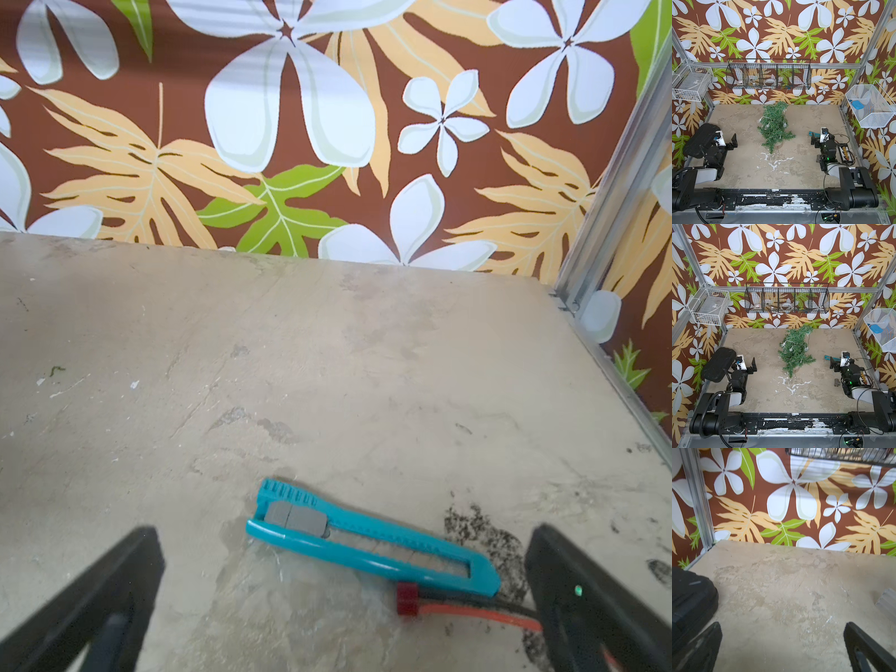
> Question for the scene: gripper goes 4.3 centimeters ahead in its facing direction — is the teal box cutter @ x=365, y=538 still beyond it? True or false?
True
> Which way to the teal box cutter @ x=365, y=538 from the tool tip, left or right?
Right
